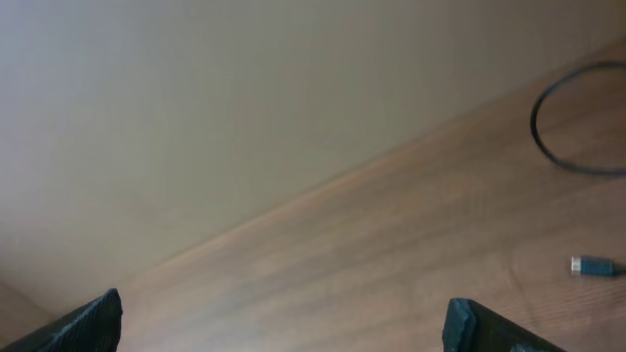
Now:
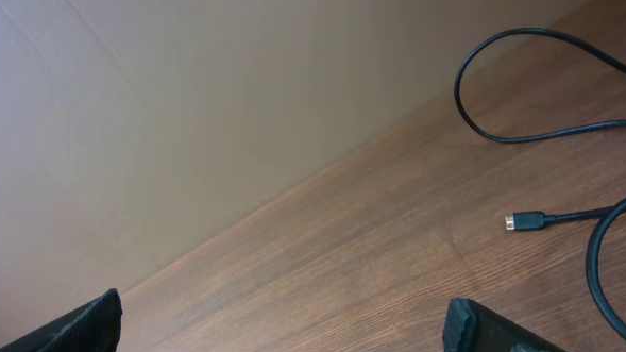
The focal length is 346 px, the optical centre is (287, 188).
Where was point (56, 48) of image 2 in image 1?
[120, 28]
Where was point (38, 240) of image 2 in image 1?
[93, 207]
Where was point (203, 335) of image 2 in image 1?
[256, 318]
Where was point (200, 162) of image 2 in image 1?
[251, 147]
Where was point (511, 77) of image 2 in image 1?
[587, 90]
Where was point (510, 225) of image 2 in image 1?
[576, 267]
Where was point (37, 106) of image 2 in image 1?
[98, 84]
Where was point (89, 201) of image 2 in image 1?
[143, 176]
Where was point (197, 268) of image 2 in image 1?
[243, 247]
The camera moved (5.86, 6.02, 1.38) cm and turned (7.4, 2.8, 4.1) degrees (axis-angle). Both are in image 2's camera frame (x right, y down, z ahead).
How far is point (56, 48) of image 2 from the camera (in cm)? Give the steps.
Same point in image 1: (120, 28)
Lens distortion: small
Corrected for the turn = (120, 28) rotated by (-7.4, -2.8, -4.1) degrees = (98, 89)
Disparity in x = 98 - 56 = 42 px
Pixels from centre = 98 - 287 = -189 px
Depth = (focal length × move right - pixels from centre × move ahead) / disparity = (346 × 5.86 - (-189) × 1.38) / 42 = (2027.56 - (-260.82)) / 42 = 2288.38 / 42 = 54.5 cm
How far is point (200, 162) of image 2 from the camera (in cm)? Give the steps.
Same point in image 1: (251, 147)
Lens distortion: small
Corrected for the turn = (251, 147) rotated by (-7.4, -2.8, -4.1) degrees = (233, 195)
Disparity in x = 233 - 200 = 33 px
Pixels from centre = 233 - 287 = -54 px
Depth = (focal length × move right - pixels from centre × move ahead) / disparity = (346 × 5.86 - (-54) × 1.38) / 33 = (2027.56 - (-74.52)) / 33 = 2102.08 / 33 = 63.7 cm
